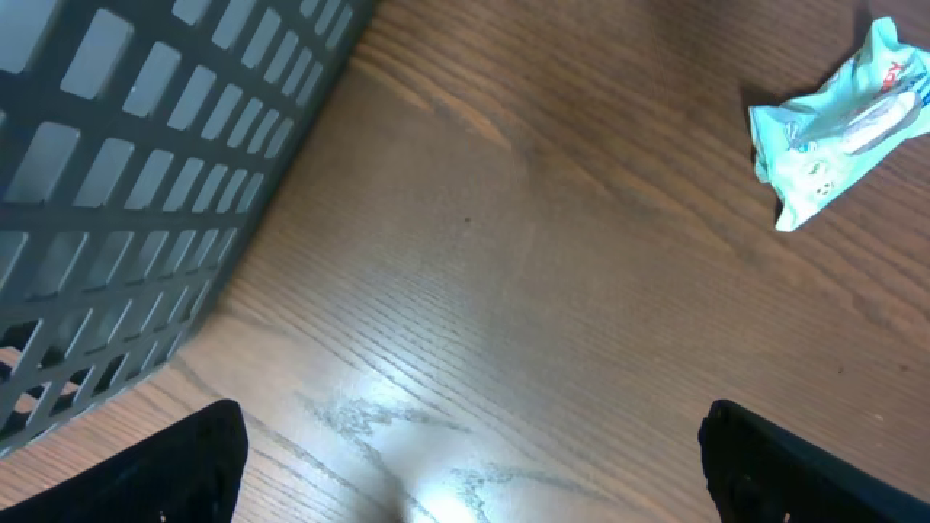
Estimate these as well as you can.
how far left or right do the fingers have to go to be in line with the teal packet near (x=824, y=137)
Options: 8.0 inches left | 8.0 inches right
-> 8.0 inches right
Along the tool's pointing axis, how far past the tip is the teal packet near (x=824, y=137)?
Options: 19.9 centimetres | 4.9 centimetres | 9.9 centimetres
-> 19.9 centimetres
